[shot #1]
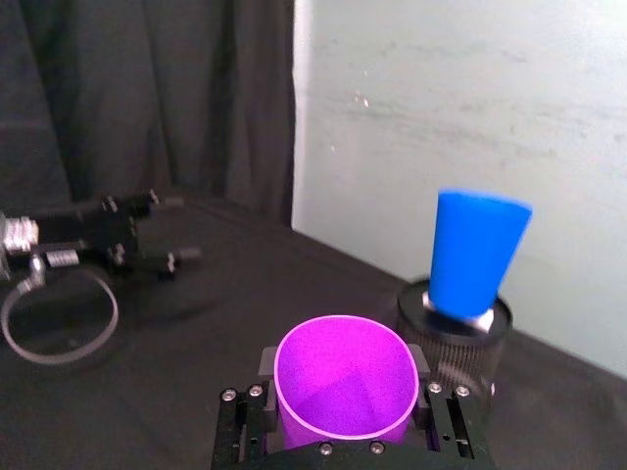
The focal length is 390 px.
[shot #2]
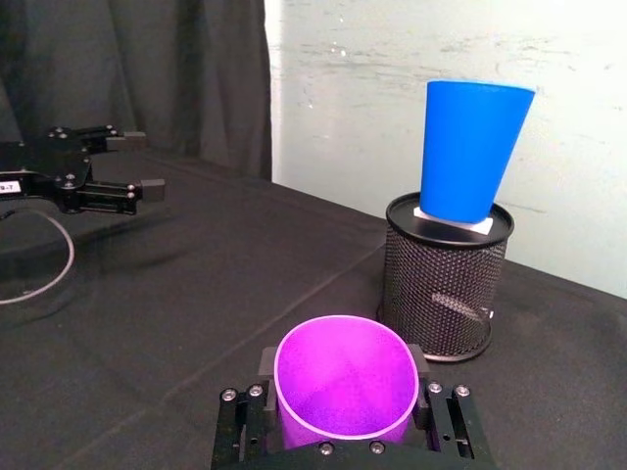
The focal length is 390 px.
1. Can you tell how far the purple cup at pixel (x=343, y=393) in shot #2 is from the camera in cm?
16.9
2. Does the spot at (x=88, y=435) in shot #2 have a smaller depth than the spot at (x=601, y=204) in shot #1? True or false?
true
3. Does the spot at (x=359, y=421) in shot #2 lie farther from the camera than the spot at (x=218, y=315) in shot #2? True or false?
false
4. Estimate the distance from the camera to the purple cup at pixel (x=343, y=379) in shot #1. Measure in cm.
16.7
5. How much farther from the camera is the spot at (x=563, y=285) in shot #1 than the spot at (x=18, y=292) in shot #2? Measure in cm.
31.7
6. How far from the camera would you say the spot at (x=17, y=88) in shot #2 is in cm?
62.1
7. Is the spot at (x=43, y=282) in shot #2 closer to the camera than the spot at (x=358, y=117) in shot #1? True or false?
true
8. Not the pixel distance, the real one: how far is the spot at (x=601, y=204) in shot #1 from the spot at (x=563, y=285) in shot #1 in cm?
15.1
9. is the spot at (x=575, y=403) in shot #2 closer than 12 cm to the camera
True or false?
false
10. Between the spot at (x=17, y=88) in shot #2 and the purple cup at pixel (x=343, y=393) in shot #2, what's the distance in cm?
73.7
